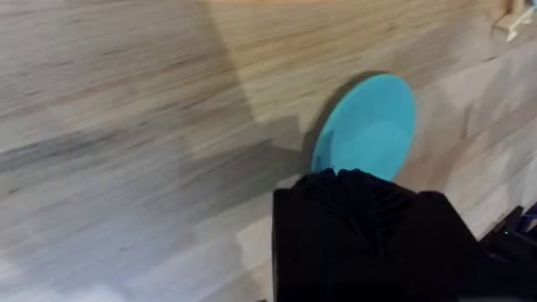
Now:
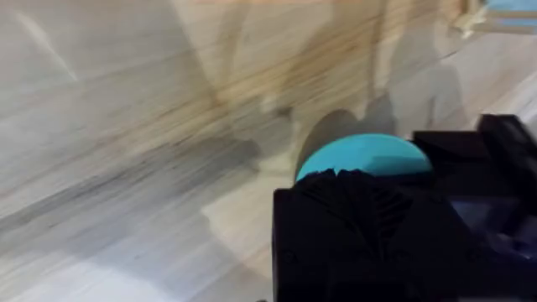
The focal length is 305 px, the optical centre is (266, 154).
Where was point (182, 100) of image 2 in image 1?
[197, 51]
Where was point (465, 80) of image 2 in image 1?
[501, 92]
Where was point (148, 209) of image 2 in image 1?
[142, 187]
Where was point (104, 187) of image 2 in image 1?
[90, 148]
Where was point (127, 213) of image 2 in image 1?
[116, 188]
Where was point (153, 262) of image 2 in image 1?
[142, 258]
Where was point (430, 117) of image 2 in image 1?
[464, 129]
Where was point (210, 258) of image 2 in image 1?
[212, 262]
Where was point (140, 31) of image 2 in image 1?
out of view
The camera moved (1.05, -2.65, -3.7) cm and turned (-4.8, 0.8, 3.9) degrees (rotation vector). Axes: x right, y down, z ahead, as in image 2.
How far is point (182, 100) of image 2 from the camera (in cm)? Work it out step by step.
Same point in image 1: (197, 51)
Lens distortion: small
With the camera's turn undone = (197, 51) rotated by (4.8, -0.8, -3.9) degrees = (182, 27)
Parallax in y = 27 - 100 = -73 px
Pixels from centre = 27 - 154 = -127 px
Depth = (focal length · move down - pixels from centre · move ahead) / parallax = (305 · (-2.65) - (-127) · (-3.7)) / (-73) = (-808.25 - 469.9) / (-73) = -1278.15 / (-73) = 17.5 cm
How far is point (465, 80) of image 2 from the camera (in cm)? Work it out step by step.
Same point in image 1: (501, 92)
Lens distortion: small
With the camera's turn undone = (501, 92) rotated by (4.8, -0.8, -3.9) degrees = (494, 50)
Parallax in y = 50 - 80 = -30 px
Pixels from centre = 50 - 154 = -104 px
Depth = (focal length · move down - pixels from centre · move ahead) / parallax = (305 · (-2.65) - (-104) · (-3.7)) / (-30) = (-808.25 - 384.8) / (-30) = -1193.05 / (-30) = 39.8 cm
